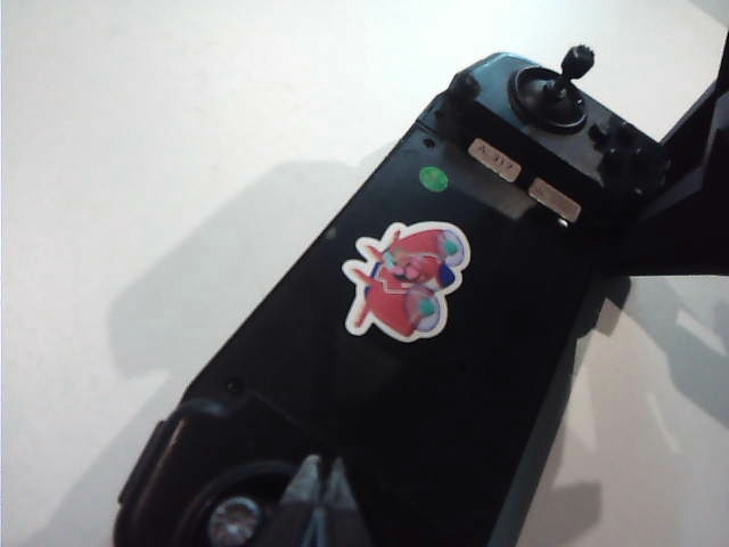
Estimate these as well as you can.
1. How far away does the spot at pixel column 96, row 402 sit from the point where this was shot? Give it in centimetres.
13.3 centimetres
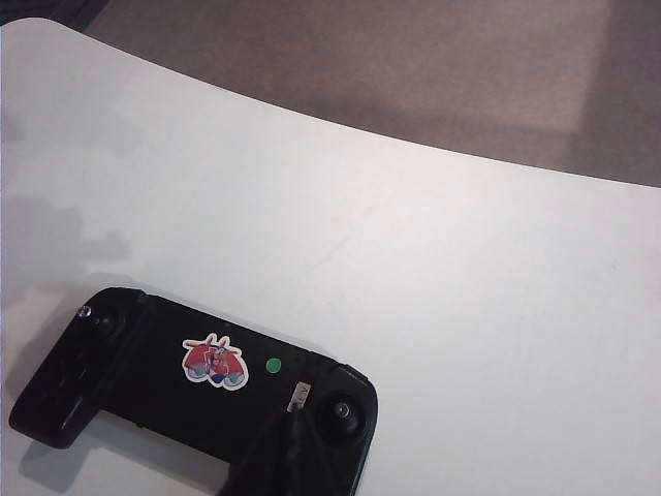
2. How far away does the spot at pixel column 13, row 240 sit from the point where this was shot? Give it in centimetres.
37.7 centimetres
